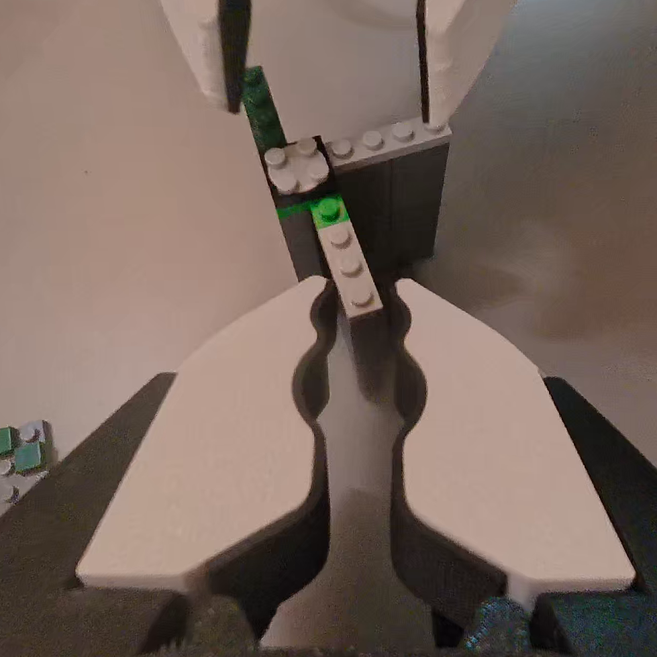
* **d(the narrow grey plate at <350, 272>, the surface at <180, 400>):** 0.050 m
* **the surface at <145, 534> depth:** 0.069 m
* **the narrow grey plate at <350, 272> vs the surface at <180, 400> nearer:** the surface at <180, 400>
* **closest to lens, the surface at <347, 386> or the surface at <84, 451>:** the surface at <84, 451>
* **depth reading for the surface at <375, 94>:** 0.227 m
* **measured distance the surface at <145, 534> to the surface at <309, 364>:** 0.040 m
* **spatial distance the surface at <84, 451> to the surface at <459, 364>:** 0.061 m
